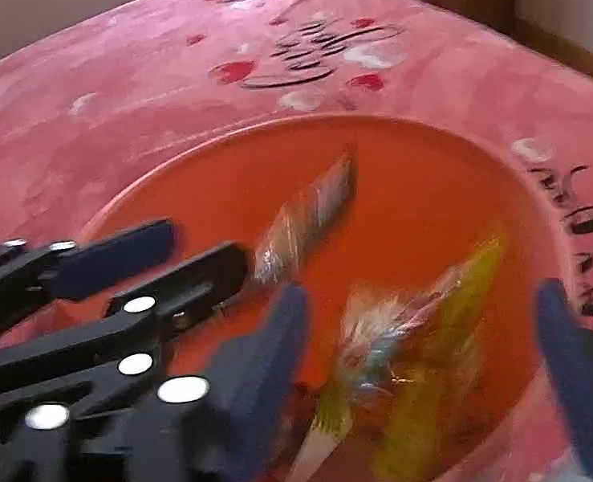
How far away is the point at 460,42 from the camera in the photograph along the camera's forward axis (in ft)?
2.489

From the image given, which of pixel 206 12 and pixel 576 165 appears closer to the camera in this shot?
pixel 576 165

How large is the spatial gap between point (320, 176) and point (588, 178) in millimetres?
384

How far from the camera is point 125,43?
111.6cm

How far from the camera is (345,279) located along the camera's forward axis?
285 millimetres

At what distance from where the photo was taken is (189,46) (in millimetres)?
993

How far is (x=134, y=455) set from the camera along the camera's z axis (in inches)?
2.71

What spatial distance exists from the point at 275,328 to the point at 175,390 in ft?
0.085

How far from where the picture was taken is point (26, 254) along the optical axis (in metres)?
0.162

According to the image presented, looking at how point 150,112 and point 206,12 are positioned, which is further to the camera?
point 206,12

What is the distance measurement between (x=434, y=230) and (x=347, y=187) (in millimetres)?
104

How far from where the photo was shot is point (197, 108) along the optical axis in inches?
30.27

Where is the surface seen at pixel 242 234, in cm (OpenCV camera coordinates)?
(-3.0, -0.3, 27.8)

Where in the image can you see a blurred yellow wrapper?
(413, 367)

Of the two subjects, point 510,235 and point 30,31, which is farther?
point 30,31

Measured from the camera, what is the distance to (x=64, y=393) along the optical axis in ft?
0.304

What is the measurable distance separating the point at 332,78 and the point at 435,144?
1.834 ft

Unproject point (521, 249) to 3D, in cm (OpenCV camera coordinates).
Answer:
(9.0, 0.5, 18.7)
